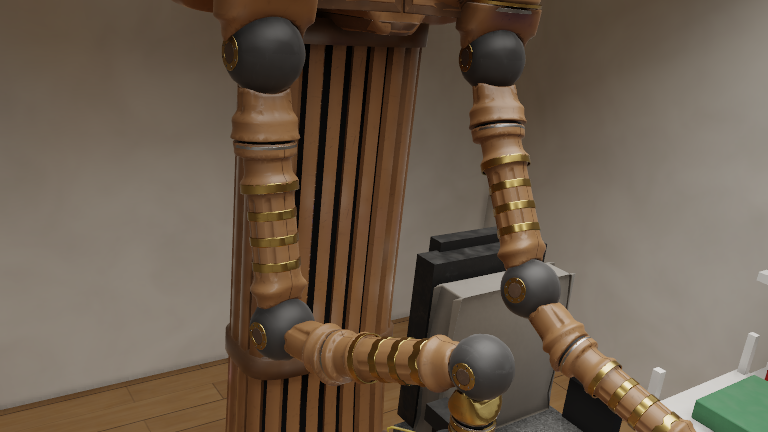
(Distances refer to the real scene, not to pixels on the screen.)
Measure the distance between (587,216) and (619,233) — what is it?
19.4cm

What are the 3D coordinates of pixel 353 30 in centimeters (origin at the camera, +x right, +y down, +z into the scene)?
(-5.5, -33.3, 124.7)

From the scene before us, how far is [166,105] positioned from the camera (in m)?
2.730

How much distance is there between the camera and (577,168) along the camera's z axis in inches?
132.63

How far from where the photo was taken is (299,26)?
1.083 meters

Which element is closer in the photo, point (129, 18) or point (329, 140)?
point (329, 140)

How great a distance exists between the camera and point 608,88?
3173 mm

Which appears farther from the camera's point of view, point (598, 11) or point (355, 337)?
point (598, 11)

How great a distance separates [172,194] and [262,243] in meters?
1.890

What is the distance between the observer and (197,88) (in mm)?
2777

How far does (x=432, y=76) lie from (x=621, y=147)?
3.135 ft

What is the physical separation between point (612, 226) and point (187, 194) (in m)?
1.917

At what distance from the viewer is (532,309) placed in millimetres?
1242

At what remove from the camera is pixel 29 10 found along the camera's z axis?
93.04 inches

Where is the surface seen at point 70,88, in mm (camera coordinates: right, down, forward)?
(-1134, -461, 2515)

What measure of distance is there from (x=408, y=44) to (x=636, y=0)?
2.048m

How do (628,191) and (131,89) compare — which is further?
(628,191)

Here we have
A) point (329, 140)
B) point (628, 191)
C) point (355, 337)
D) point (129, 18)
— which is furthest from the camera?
point (628, 191)

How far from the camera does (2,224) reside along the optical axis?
2.538 meters

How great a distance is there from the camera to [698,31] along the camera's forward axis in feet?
9.151

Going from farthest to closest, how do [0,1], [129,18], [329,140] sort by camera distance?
[129,18], [0,1], [329,140]

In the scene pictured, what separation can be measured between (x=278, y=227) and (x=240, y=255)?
0.352m

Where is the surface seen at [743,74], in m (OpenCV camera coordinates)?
(1.375, -0.541, 2.659)
